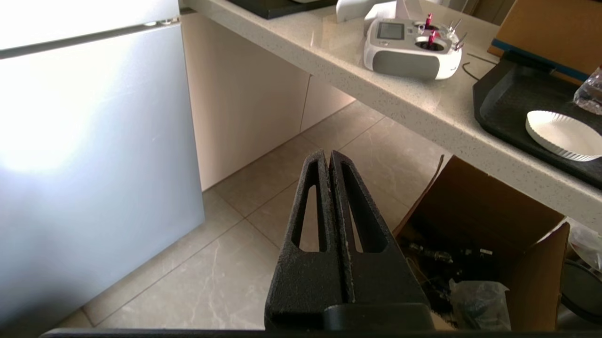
Q: Measure pixel (x=501, y=225) to the black tray located at (x=503, y=103), straight line. Give it in m. A rough figure will do.
A: 0.80 meters.
Q: what's the real distance pixel (x=248, y=228) to pixel (x=102, y=116)
Give it in m. A rough figure will do.
A: 0.70 meters.
Q: Distance from camera to the black tray located at (x=503, y=103): does it exceed 0.92 meters?
A: No.
Q: How far off is pixel (x=548, y=71) from whoever took this picture in m? A rough figure will do.
A: 0.59 meters.
Q: Distance from camera to pixel (x=102, y=116): does it exceed 1 meter?
A: No.
Q: Which is farther away in this picture, pixel (x=248, y=228) or pixel (x=491, y=96)?
A: Pixel (x=248, y=228).
Q: depth of pixel (x=501, y=225)
Give it in m. A rough figure will do.
A: 1.11 meters.
